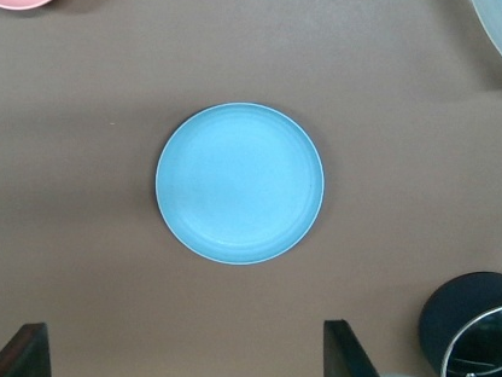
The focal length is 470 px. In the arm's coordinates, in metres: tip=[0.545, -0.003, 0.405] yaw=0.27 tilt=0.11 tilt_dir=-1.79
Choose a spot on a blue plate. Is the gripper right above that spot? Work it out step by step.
Blue plate: at (238, 170)
Spot straight below the gripper: (224, 134)
Offset right in the image ≈ 0.017 m
Offset up in the image ≈ -0.045 m
Image right, in the arm's axes = (cos(yaw), sin(yaw)) = (cos(0.27), sin(0.27)) = (0.964, 0.267)
Image up, in the arm's axes = (-sin(yaw), cos(yaw)) = (-0.267, 0.964)
Move = offset right × image right + offset up × image up = 0.017 × (0.964, 0.267) + (-0.045) × (-0.267, 0.964) = (0.028, -0.039) m
Target = tip + move = (0.545, -0.003) + (0.028, -0.039) = (0.573, -0.042) m
Distance to move = √(0.028² + (-0.039)²) = 0.048 m
Lined up (within 0.02 m)? 0.048 ≥ 0.02, so no
